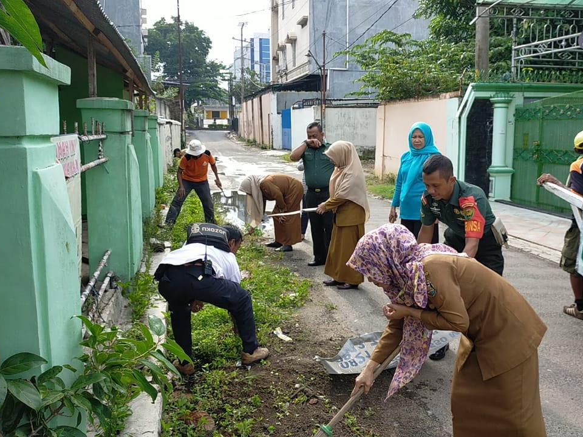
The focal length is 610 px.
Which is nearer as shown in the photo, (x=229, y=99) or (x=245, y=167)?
(x=245, y=167)

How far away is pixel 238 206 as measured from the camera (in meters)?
13.0

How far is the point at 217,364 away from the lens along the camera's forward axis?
173 inches

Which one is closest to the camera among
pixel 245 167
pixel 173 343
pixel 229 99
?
pixel 173 343

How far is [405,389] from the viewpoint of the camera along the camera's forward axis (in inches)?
162

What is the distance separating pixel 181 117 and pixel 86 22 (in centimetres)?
3239

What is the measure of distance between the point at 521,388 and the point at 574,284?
3.02 metres

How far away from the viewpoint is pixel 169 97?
1280 inches

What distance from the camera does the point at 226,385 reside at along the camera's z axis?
13.5ft

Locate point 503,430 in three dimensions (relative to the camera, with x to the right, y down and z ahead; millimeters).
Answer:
(956, 959, 2718)

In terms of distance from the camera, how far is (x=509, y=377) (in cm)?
268

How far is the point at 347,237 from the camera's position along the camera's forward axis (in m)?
6.43

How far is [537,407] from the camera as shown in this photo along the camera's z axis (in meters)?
2.75

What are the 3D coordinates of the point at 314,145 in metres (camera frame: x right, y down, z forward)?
(0.29, -0.90, 7.60)

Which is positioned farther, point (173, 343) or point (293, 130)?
point (293, 130)

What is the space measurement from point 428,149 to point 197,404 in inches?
131

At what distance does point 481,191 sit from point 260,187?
176 inches

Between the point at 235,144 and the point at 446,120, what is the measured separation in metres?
29.7

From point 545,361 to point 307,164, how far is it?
13.0 ft

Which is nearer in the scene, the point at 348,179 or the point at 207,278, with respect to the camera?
the point at 207,278

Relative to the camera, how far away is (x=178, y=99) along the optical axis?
42.1 meters

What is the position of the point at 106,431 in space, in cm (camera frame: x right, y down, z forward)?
(-80, 92, 270)

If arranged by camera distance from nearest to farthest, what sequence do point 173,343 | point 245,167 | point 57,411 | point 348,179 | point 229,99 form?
point 57,411, point 173,343, point 348,179, point 245,167, point 229,99
